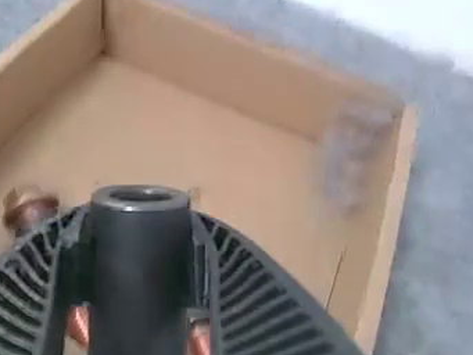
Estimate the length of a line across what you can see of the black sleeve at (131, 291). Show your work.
Actual size ~ 2.0 cm
Edges: (78, 290), (191, 294)
Apparent size = sqrt((191 - 78)**2 + (294 - 290)**2) = 113 px
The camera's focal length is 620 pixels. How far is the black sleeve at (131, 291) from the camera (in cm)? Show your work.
Depth = focal length * actual size / apparent size = 620 * 2.0 / 113 = 11.0 cm
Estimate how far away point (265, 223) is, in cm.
24.4
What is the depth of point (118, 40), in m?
0.294
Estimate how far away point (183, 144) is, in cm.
26.9
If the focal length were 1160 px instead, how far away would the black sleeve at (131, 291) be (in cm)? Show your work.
Depth = focal length * actual size / apparent size = 1160 * 2.0 / 113 = 20.5 cm
